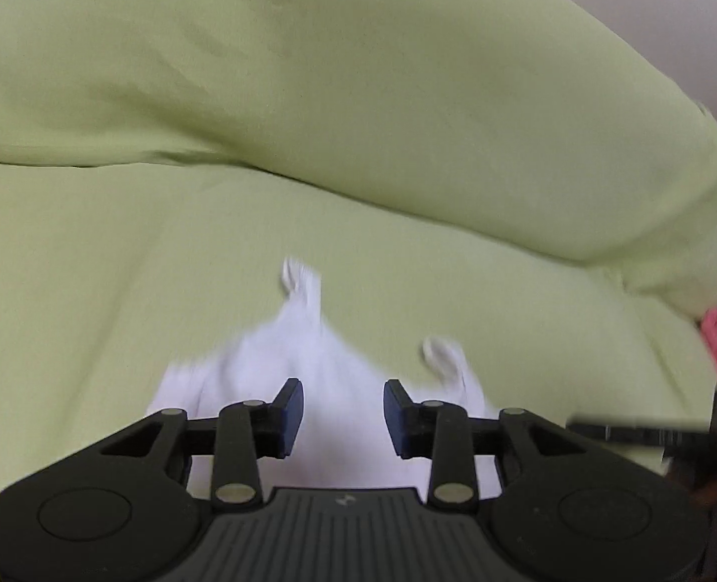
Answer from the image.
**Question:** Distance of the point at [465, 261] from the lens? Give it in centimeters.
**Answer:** 59

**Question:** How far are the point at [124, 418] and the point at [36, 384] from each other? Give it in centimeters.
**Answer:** 10

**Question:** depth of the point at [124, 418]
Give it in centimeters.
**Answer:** 25

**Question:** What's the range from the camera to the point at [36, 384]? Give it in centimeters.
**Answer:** 23

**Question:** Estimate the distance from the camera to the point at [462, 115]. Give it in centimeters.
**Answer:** 49

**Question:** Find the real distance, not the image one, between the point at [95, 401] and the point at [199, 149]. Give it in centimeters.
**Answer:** 42

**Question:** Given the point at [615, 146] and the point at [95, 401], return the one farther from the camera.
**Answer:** point at [615, 146]

